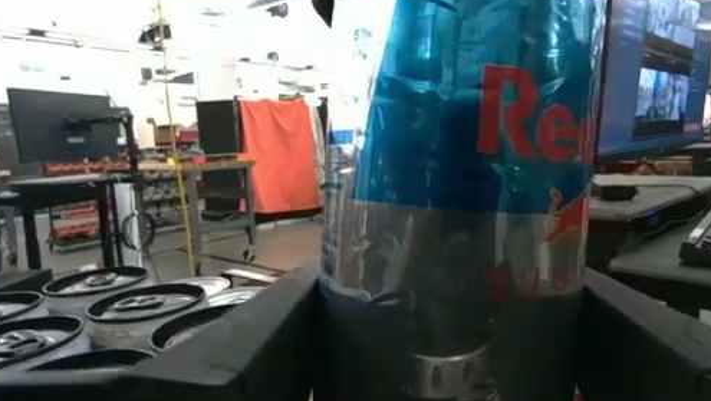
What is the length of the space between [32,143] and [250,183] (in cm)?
209.5

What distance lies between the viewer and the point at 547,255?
7.4 centimetres

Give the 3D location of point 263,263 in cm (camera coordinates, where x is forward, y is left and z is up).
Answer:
(432.1, 82.3, -57.3)

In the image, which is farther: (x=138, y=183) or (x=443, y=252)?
(x=138, y=183)

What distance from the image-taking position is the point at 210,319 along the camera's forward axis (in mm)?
218

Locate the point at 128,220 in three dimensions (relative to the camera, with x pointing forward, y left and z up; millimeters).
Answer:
(3330, 1546, -137)

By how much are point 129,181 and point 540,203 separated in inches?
138.82

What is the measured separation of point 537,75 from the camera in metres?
0.071

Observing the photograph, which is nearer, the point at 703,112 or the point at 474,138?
the point at 474,138

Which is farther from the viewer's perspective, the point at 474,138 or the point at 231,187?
the point at 231,187

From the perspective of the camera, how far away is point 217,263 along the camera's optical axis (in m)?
4.321

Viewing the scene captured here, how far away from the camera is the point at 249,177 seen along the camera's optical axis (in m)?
4.745

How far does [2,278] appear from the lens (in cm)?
230.6

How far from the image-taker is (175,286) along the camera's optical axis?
27.1cm

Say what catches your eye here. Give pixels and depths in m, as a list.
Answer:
- blue Red Bull can (458, 180): 0.072 m

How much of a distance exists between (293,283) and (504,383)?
42 mm

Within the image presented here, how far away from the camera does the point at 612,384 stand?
0.078 metres

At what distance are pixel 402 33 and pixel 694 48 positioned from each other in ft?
3.971
